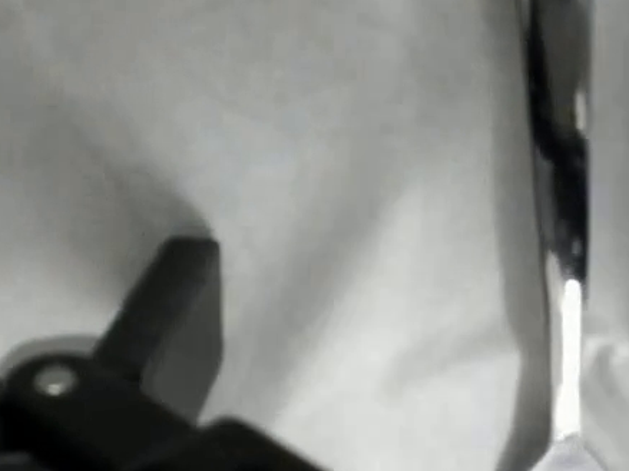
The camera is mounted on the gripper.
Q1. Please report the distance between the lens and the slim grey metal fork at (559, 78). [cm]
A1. It's roughly 15cm from the lens.

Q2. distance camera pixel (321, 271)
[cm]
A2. About 16cm.

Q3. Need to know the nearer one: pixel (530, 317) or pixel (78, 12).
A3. It's pixel (78, 12).

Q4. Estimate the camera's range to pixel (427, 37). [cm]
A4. Approximately 15cm.

